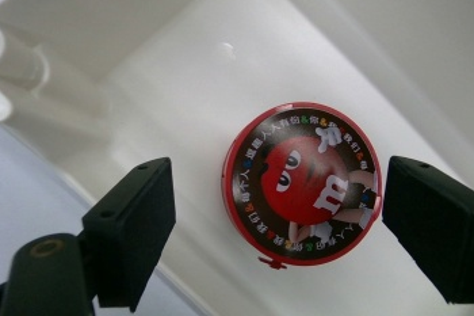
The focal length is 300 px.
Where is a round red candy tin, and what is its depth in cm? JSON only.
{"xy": [301, 170], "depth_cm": 11.4}
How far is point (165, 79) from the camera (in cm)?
18.4
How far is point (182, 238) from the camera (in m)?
0.178
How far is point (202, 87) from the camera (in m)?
0.188
